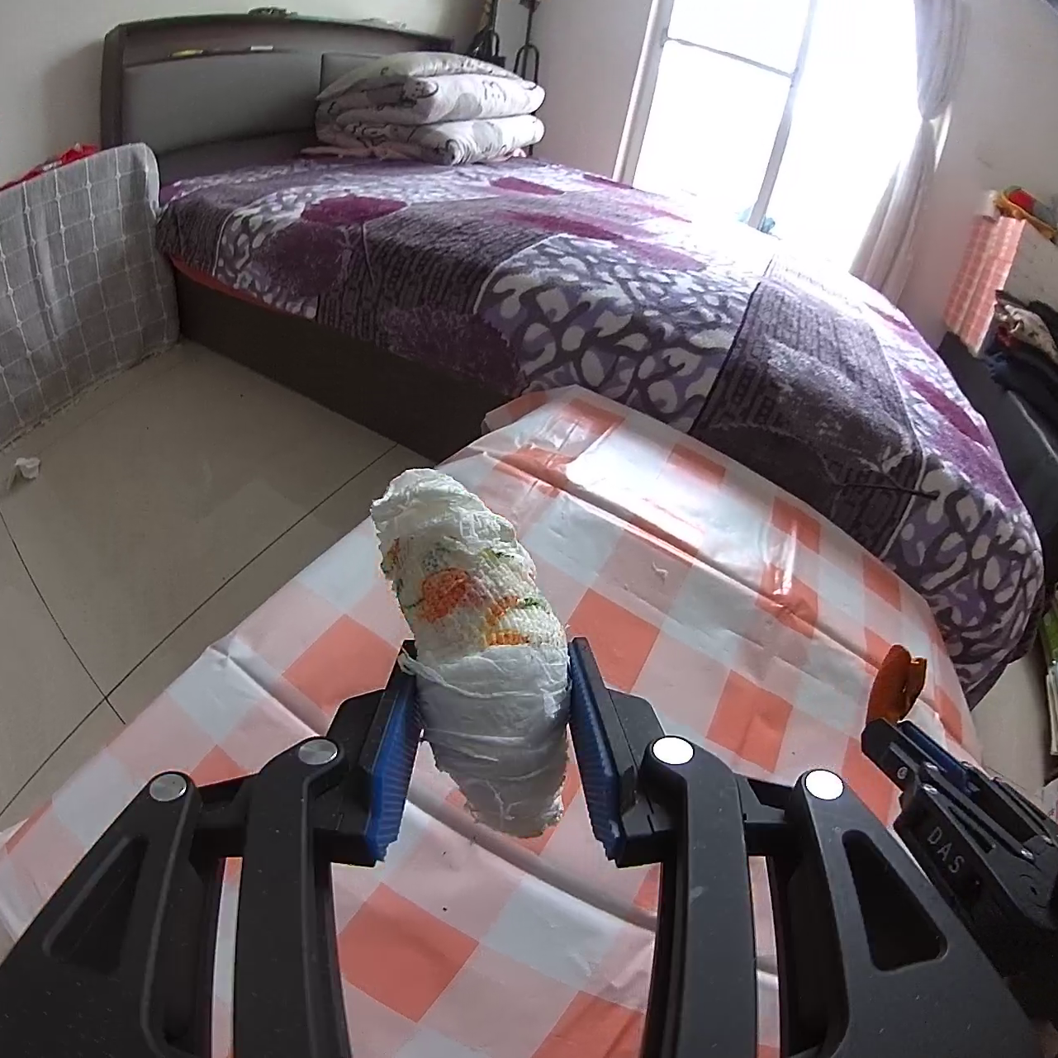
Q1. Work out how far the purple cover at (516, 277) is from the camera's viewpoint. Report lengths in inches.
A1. 21.5 inches.

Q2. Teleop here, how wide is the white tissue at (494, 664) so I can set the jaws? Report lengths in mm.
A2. 34 millimeters.

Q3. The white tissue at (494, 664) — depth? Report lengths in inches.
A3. 3.8 inches.

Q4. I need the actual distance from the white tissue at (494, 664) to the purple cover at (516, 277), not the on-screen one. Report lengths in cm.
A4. 55.4 centimeters.

